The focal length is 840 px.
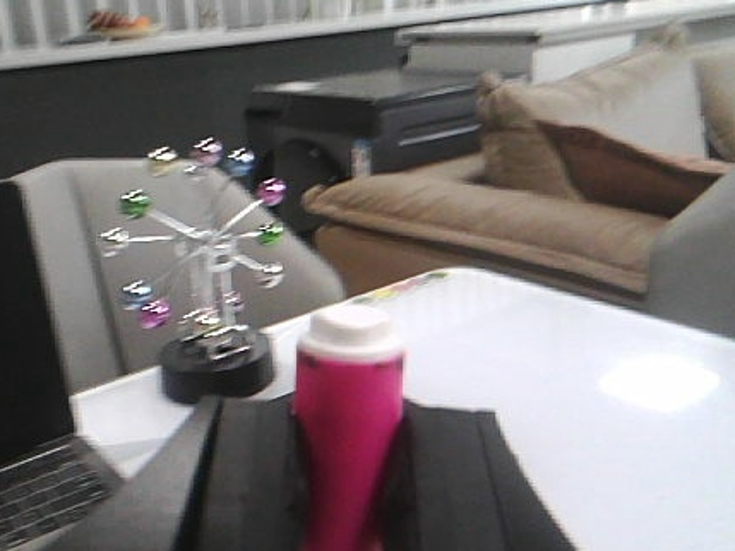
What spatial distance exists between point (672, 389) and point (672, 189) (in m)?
0.777

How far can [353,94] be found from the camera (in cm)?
211.6

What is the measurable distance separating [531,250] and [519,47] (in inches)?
42.98

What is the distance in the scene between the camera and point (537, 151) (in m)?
1.752

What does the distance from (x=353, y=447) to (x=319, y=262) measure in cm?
89.3

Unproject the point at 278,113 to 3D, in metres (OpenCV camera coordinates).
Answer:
(-0.252, -0.458, 2.372)

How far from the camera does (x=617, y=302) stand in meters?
1.351

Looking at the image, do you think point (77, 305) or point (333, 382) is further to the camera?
point (77, 305)

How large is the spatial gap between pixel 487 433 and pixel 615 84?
2.117m

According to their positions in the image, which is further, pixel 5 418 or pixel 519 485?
pixel 5 418

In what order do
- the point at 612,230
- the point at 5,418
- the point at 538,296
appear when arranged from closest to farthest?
1. the point at 5,418
2. the point at 538,296
3. the point at 612,230

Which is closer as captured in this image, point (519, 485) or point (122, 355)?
point (519, 485)

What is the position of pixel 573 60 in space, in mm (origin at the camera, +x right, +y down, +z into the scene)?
(579, -606, 2391)

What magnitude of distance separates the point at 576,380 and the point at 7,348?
45.9cm

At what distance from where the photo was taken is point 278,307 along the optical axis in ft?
3.223

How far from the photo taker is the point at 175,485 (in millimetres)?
90

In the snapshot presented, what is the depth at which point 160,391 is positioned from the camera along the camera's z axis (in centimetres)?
75.1

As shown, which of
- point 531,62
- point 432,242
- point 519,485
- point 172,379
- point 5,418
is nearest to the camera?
point 519,485

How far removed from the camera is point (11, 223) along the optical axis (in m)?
0.620

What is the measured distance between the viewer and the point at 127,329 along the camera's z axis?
945 mm

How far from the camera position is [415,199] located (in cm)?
171.0

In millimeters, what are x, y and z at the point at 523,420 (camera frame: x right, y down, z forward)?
(122, 114, 664)

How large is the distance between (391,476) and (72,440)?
0.601 meters
